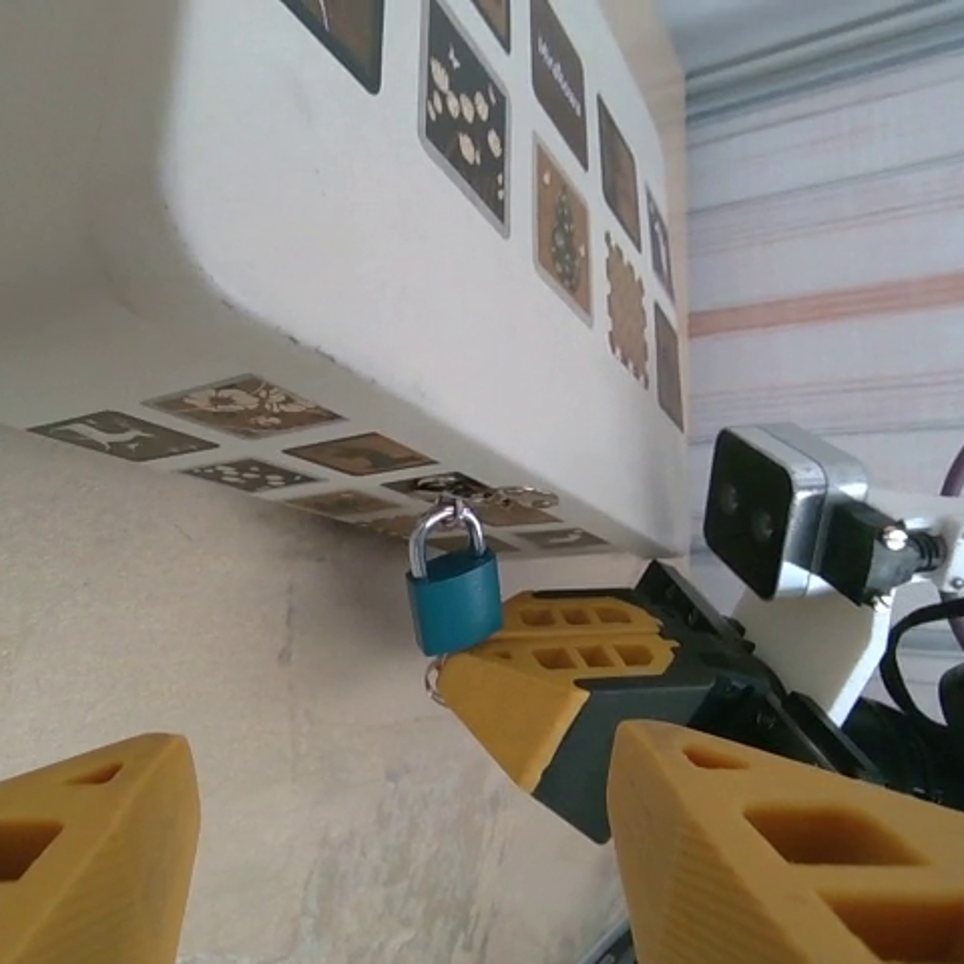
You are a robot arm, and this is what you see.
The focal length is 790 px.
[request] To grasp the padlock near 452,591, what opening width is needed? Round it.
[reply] 1 inch.
